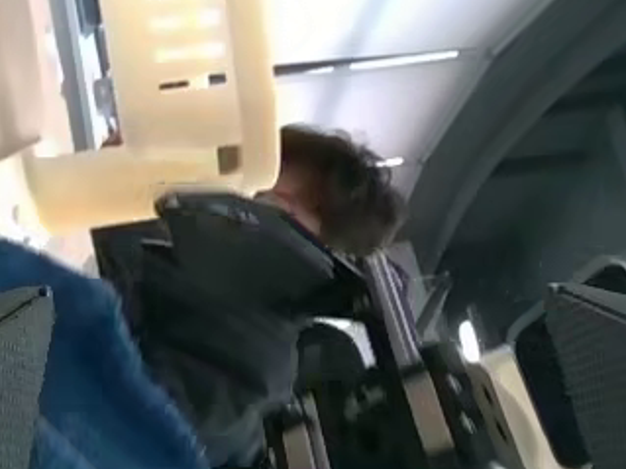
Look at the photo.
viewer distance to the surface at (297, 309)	20.9 centimetres.
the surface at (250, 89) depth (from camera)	23.9 centimetres.
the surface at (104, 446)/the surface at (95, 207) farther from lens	The surface at (95, 207).
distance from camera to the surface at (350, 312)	21.9 centimetres.
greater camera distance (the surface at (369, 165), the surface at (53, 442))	The surface at (369, 165).
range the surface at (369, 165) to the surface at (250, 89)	74.3 centimetres.
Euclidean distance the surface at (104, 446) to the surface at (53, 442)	2.8 centimetres.
